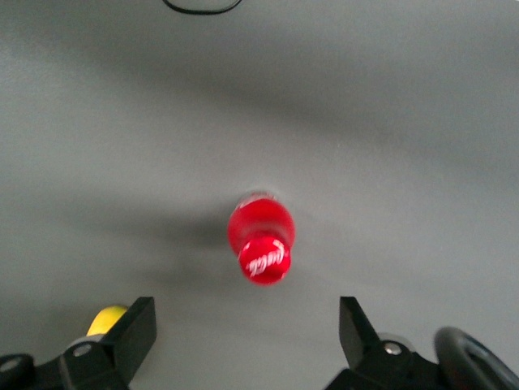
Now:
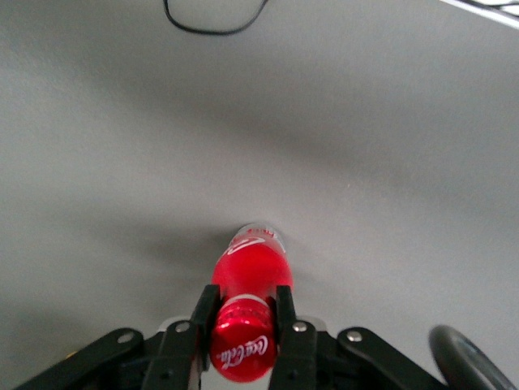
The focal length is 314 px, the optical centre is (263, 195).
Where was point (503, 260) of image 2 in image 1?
[481, 205]
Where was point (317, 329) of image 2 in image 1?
on the gripper
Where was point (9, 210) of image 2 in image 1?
[32, 188]
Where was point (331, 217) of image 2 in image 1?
[324, 175]
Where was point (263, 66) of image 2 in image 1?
[254, 41]
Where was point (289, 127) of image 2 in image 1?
[282, 96]
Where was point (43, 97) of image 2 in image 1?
[54, 83]
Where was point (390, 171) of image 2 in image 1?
[376, 130]
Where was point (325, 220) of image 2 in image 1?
[320, 179]
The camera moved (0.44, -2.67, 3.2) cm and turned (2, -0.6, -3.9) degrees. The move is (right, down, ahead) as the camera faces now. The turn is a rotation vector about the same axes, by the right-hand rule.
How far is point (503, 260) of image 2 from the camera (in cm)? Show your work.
In image 1: (481, 205)
Lens distortion: small
Corrected for the turn = (481, 205) rotated by (-2, 0.6, 3.9) degrees = (485, 231)
Shift in y = 231 - 260 = -29 px
Pixels from centre = 231 - 195 = 36 px
Depth = (focal length × move down - pixels from centre × move ahead) / shift = (314 × (-2.67) - 36 × 3.2) / (-29) = (-838.38 - 115.2) / (-29) = -953.58 / (-29) = 32.9 cm
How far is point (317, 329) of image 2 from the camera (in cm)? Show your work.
In image 1: it moves with the camera, so can't triangulate
Depth by eye ≈ 10.9 cm
